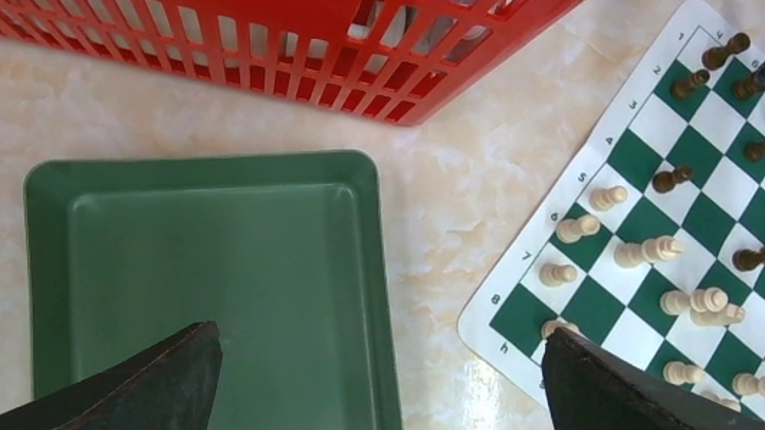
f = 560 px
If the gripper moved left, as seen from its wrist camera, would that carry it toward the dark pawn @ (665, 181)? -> no
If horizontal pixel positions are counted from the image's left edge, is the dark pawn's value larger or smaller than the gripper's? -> larger
